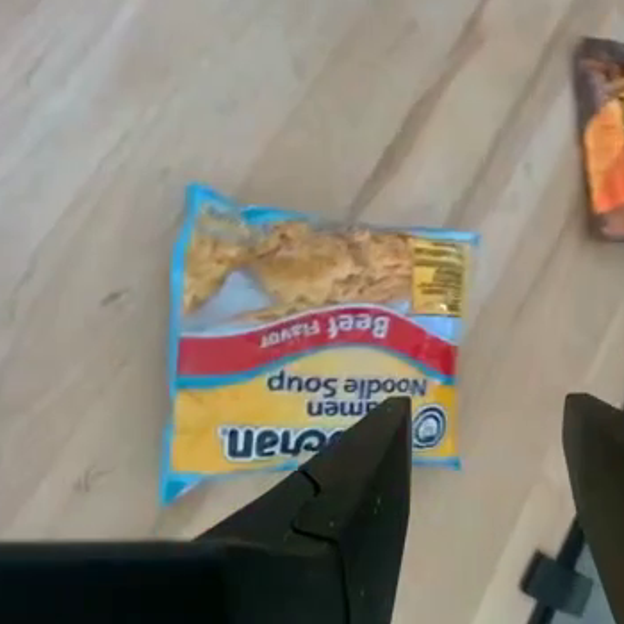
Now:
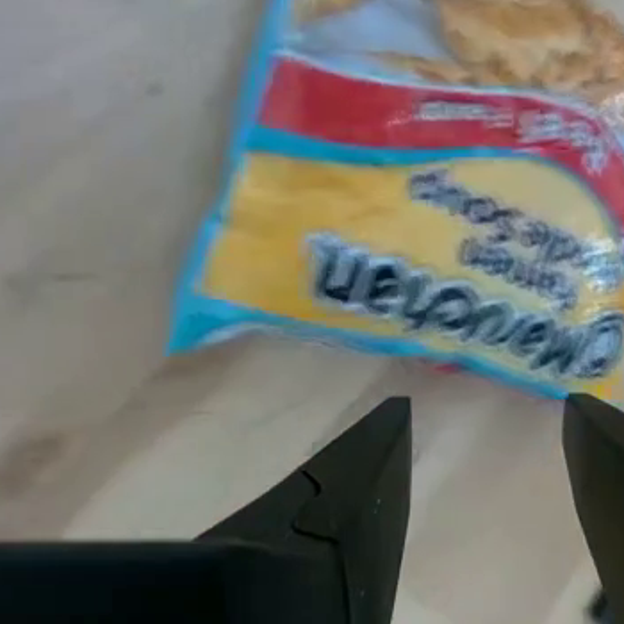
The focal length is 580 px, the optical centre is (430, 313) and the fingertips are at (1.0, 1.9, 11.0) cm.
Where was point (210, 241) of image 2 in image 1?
[169, 441]
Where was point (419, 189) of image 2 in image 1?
[274, 384]
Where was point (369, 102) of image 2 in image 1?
[232, 346]
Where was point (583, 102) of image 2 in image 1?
[361, 301]
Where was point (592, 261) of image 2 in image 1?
[401, 383]
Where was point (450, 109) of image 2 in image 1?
[279, 335]
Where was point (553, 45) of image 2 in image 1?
[335, 276]
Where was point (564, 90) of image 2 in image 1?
[349, 298]
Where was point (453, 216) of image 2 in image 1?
[298, 392]
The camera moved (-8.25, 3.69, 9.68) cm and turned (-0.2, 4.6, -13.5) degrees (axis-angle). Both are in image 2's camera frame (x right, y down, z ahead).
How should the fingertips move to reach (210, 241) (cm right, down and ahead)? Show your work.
Match in image 1: (169, 441)
Lens distortion: small
With the camera's turn undone = (169, 441) rotated by (0.2, -4.6, 13.5) degrees = (87, 372)
Shift in y = 372 - 241 = 131 px
Pixels from centre = 372 - 313 = 59 px
Depth = (focal length * move down - pixels from centre * move ahead) / shift = (580 * 3.69 - 59 * 9.68) / 131 = (2140.2 - 571.12) / 131 = 1569.08 / 131 = 12.0 cm
Right of the camera = (x - centre x) * depth / focal length = (210 - 430) * 12.0 / 580 = -4.6 cm
Down from the camera = (y - centre y) * depth / focal length = (241 - 313) * 12.0 / 580 = -1.5 cm
Offset = (right, down, depth) - fingertips = (-4.6, -1.5, 12.0) - (1.0, 1.9, 11.0) = (-5.6, -3.4, 1.0) cm
Is that point where the fingertips would close? no
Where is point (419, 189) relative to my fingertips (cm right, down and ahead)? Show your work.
Match in image 1: (274, 384)
Lens distortion: small
With the camera's turn undone = (274, 384) rotated by (0.2, -4.6, 13.5) degrees = (211, 339)
Shift in x = 211 - 419 = -208 px
Pixels from centre = 211 - 430 = -219 px
Depth = (focal length * move right - pixels from centre * move ahead) / shift = (580 * (-8.25) - (-219) * 9.68) / (-208) = (-4785 - (-2119.92)) / (-208) = -2665.08 / (-208) = 12.8 cm
Right of the camera = (x - centre x) * depth / focal length = (419 - 430) * 12.8 / 580 = -0.2 cm
Down from the camera = (y - centre y) * depth / focal length = (189 - 313) * 12.8 / 580 = -2.7 cm
Offset = (right, down, depth) - fingertips = (-0.2, -2.7, 12.8) - (1.0, 1.9, 11.0) = (-1.2, -4.6, 1.8) cm
Is that point where the fingertips would close? no
